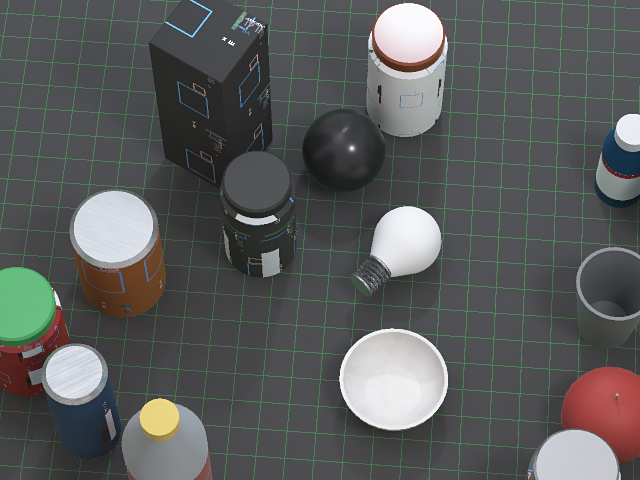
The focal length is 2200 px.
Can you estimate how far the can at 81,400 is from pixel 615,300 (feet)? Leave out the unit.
1.6
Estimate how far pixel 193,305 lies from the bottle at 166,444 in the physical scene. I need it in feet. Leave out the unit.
0.8
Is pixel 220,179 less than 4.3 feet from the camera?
no
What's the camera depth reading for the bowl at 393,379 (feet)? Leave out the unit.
6.2
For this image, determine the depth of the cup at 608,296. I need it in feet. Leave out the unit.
6.3
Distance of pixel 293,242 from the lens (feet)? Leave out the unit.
6.3
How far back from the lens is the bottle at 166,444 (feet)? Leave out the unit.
5.6
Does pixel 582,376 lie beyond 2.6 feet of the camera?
yes
